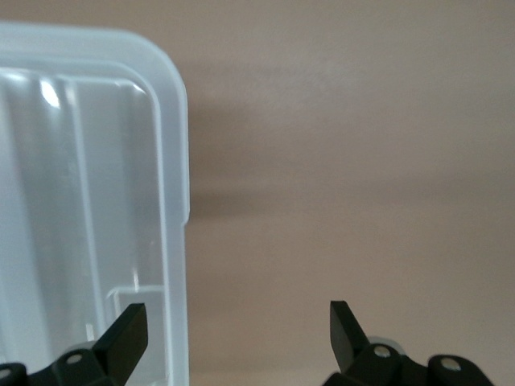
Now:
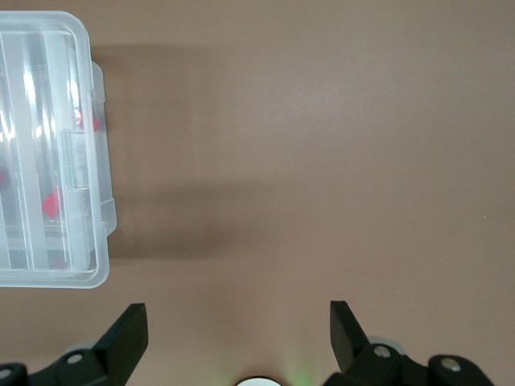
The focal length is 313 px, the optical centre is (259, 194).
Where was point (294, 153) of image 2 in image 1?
[301, 244]
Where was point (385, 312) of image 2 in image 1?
out of view
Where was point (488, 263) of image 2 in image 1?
out of view
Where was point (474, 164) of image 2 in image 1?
out of view
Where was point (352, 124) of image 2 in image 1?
[390, 204]
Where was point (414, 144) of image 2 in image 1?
[473, 233]
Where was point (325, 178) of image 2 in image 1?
[344, 279]
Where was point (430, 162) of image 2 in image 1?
[491, 257]
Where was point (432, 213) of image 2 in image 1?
[482, 321]
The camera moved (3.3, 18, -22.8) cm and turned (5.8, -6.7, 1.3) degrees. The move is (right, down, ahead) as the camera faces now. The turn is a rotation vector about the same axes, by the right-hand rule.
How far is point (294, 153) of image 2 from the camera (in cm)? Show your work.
Same point in image 1: (301, 244)
Lens distortion: small
Corrected for the turn = (301, 244) rotated by (-5.8, 6.7, -1.3) degrees = (342, 277)
Parallax in y = 277 - 153 = 124 px
Pixels from centre = 277 - 194 = 83 px
Depth = (focal length × move down - pixels from centre × move ahead) / parallax = (313 × 18 - 83 × (-22.8)) / 124 = (5634 - (-1892.4)) / 124 = 7526.4 / 124 = 60.7 cm
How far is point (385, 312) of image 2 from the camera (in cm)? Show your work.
Same point in image 1: out of view, so can't triangulate
Depth ≈ 64.9 cm
